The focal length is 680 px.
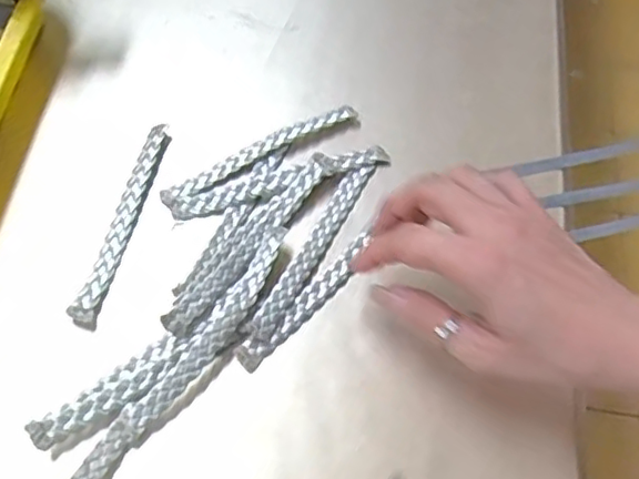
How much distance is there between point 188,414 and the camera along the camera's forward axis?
345mm

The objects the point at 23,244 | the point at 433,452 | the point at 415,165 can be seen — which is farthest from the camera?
the point at 415,165

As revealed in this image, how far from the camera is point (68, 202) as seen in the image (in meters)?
0.401

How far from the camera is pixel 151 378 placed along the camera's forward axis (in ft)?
1.125

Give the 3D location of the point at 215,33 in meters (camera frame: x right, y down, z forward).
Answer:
(-0.073, -0.145, 0.481)

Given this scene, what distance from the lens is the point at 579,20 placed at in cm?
150.9

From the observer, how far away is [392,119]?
1.456ft

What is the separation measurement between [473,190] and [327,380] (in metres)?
0.122

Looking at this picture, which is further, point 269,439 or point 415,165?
point 415,165

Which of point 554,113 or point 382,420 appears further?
point 554,113

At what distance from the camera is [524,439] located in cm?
34.3

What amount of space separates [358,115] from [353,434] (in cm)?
20.4

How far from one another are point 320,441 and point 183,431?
0.068 m

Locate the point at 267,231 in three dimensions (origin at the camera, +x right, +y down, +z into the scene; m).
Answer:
(-0.029, -0.005, 0.390)

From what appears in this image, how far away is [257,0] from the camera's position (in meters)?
0.497

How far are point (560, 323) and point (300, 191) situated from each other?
0.170 meters

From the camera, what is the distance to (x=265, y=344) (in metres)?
0.359

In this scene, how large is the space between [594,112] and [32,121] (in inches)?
48.81

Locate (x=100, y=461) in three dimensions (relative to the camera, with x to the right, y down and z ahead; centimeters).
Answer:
(-10.3, 10.4, 32.0)

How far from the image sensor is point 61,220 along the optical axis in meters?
0.395

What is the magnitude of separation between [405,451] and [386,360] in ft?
0.157

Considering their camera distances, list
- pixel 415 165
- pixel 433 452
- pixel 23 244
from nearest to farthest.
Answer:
pixel 433 452 < pixel 23 244 < pixel 415 165

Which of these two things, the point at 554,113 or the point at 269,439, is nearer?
the point at 269,439
